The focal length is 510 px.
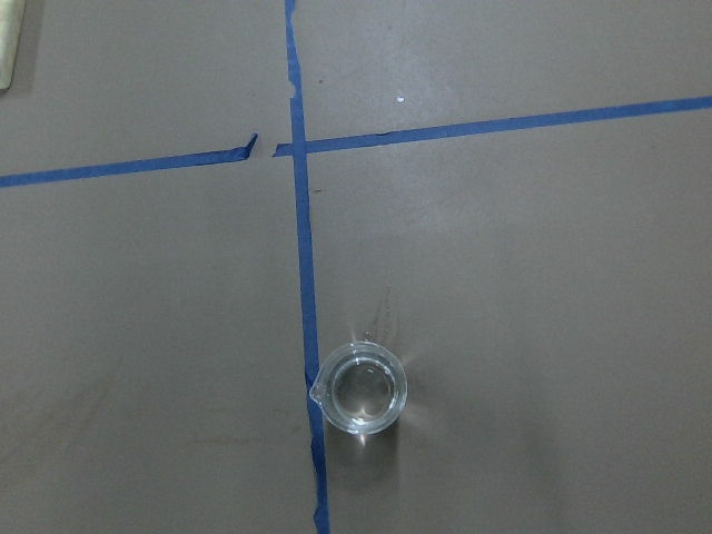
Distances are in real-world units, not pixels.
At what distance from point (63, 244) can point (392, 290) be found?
246mm

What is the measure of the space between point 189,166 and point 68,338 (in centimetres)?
15.2

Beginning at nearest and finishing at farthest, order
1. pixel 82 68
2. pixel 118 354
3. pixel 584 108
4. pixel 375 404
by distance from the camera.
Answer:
pixel 375 404
pixel 118 354
pixel 584 108
pixel 82 68

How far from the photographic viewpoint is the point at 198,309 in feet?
1.187

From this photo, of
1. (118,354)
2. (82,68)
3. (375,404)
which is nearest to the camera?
(375,404)

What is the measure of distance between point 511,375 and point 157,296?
0.820ft

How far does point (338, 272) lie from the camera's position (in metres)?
0.364

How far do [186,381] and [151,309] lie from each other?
0.058 meters

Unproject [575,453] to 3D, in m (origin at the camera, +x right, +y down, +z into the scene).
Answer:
(0.137, 0.118, 0.321)

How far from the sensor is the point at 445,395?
0.336m

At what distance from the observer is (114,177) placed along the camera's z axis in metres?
0.396

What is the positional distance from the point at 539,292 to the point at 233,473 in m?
0.235

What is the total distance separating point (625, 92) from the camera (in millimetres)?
394

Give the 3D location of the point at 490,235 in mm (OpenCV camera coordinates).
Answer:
(94, -21, 366)

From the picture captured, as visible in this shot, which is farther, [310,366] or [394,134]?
[394,134]

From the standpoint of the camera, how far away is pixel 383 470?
32.4cm

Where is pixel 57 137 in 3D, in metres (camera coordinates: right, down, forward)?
(-0.240, -0.102, 0.410)

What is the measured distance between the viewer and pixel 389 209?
1.233 ft

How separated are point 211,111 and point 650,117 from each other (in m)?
0.337

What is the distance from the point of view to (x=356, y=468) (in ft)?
1.068

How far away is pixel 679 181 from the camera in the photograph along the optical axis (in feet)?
1.215

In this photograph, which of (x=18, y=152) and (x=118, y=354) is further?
(x=18, y=152)

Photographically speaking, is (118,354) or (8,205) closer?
(118,354)
